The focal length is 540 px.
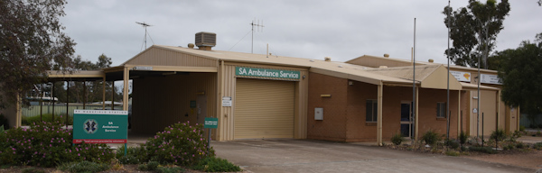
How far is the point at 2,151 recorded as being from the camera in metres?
11.2

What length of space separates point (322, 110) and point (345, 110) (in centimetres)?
129

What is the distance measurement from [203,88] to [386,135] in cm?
793

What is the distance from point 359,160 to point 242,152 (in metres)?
3.38

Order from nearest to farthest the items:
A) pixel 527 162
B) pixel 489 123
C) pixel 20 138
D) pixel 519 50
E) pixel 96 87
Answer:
pixel 20 138 < pixel 527 162 < pixel 519 50 < pixel 489 123 < pixel 96 87

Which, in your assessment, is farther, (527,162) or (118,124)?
(527,162)

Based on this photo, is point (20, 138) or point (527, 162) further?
point (527, 162)

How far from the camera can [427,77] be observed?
68.6ft

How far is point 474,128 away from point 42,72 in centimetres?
2306

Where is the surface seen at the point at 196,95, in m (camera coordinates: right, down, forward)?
(-3.03, 0.39, 21.89)

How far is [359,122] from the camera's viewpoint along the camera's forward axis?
21406 mm

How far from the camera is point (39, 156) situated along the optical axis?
11.0 m

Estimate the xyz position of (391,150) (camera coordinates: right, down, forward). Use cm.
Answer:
(409, 216, 1825)

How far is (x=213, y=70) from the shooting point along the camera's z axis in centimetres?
2017

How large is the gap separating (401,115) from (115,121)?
588 inches

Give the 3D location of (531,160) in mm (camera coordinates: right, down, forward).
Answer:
(8159, 2333, 16828)

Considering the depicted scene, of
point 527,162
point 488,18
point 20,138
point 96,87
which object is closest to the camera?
point 20,138

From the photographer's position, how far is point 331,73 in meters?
21.5

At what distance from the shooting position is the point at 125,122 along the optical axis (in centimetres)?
1173

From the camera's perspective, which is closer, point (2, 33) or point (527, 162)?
point (2, 33)

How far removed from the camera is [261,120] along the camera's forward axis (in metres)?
21.8

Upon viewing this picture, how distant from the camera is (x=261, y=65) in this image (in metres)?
21.2

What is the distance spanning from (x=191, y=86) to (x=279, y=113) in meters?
3.85
